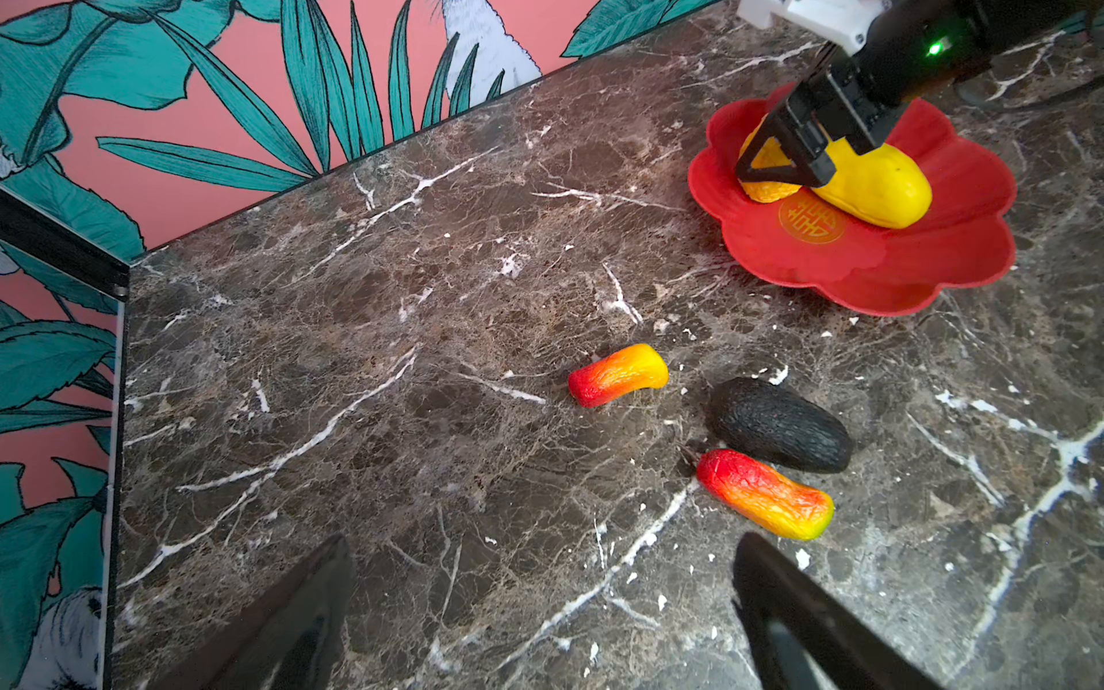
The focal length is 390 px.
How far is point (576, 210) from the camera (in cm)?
42.6
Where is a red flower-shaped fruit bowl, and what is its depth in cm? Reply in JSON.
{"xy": [883, 271], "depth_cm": 35.0}
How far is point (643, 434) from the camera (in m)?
0.315
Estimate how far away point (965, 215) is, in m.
0.346
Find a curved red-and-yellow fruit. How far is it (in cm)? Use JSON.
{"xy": [779, 504], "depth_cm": 25.7}
